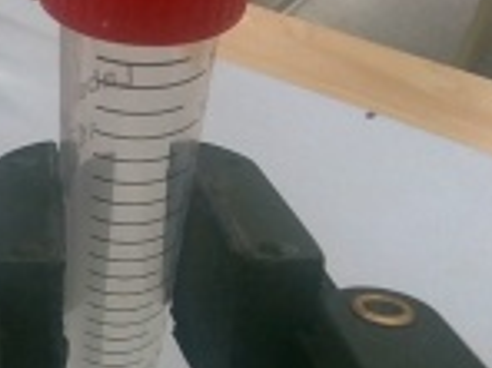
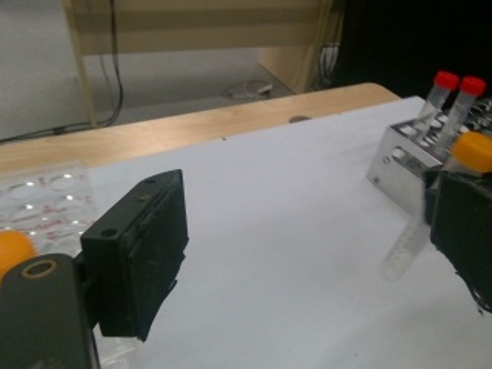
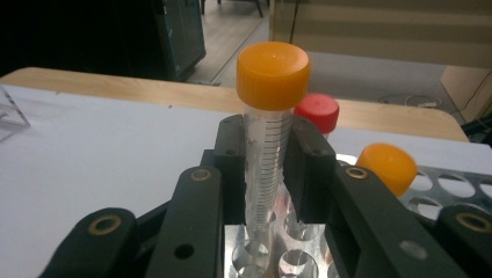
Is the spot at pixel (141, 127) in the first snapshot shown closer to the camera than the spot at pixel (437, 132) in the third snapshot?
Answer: yes
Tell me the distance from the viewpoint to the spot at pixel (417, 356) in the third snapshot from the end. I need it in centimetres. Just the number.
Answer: 7.0
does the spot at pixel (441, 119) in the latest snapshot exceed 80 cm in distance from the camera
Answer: no
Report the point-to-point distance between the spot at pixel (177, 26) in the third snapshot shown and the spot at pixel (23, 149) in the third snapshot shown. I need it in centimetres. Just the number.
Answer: 144.7
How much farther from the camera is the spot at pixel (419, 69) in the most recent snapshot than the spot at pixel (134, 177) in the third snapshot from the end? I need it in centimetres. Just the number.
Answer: 185.9
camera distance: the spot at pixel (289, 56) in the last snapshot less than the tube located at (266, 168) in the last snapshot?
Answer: yes
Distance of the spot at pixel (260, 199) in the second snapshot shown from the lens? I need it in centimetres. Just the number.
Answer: 35.3
